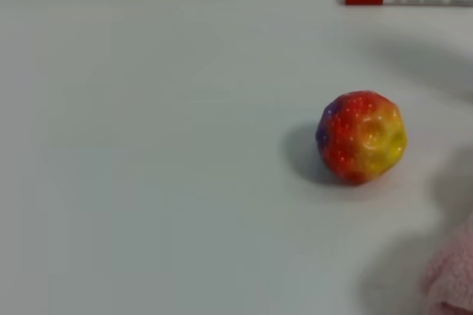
(1) The red-yellow dimpled ball sits toward which compass direction, east or west, if this photo was taken with the camera level and looking south? Answer in JSON.
Solution: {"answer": "west"}
(2) To slide the red-yellow dimpled ball away from the centre of the photo, which side of it should you push on, left or right? Answer in JSON.
Solution: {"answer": "left"}
